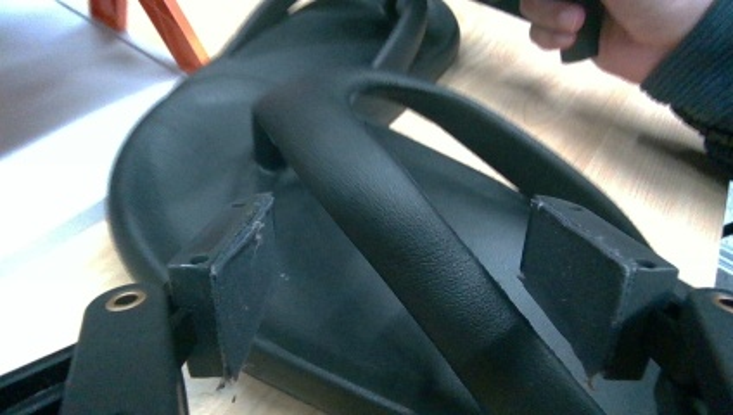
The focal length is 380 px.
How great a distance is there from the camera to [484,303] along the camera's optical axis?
0.082m

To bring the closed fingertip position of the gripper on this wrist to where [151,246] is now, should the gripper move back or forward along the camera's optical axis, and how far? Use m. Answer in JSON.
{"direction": "forward", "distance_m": 0.033}

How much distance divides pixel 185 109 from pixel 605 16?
0.855 ft

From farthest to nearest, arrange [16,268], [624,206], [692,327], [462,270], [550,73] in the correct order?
[550,73]
[624,206]
[16,268]
[462,270]
[692,327]

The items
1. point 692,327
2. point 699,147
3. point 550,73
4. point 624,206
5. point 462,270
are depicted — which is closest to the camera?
point 692,327

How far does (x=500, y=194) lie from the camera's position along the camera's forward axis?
0.691 ft

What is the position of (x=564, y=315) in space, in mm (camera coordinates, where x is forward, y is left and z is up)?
(85, -45, -24)

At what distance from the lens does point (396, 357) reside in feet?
0.426

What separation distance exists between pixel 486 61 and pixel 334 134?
0.881ft

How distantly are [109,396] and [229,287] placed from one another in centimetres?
2.7

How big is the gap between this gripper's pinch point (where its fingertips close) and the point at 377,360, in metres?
0.047

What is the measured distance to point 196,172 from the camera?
0.180 metres

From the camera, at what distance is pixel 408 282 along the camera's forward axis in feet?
0.275

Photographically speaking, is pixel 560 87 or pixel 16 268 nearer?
pixel 16 268

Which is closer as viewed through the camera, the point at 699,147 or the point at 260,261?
the point at 260,261

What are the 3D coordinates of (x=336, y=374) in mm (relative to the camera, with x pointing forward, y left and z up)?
(116, 9, -51)

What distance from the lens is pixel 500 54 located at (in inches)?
12.79

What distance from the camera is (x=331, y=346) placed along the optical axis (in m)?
0.136

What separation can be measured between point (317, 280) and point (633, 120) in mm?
269

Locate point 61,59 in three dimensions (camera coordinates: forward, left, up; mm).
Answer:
(248, 204, 99)

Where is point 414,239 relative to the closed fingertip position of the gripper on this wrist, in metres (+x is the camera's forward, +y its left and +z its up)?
(-0.031, -0.001, 0.000)

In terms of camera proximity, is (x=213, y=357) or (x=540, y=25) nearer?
(x=213, y=357)

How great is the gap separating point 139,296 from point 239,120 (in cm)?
15.2

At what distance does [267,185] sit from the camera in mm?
184

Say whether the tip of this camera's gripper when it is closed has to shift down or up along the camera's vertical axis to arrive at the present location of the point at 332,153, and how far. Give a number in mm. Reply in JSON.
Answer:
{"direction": "up", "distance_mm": 20}

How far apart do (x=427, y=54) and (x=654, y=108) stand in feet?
0.604

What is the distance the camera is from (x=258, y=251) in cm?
8.6
